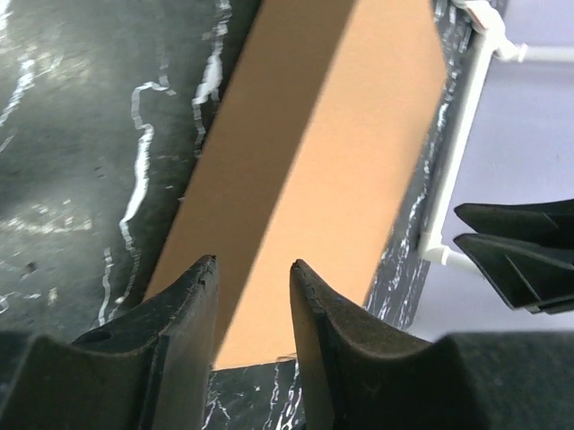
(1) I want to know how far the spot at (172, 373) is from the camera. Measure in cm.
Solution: 7cm.
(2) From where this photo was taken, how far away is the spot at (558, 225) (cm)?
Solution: 34cm.
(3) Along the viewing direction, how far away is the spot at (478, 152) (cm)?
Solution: 82cm.
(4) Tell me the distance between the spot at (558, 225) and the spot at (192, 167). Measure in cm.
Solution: 30cm.
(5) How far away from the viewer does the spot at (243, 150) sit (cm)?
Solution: 20cm.
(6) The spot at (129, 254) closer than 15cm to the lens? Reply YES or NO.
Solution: NO.
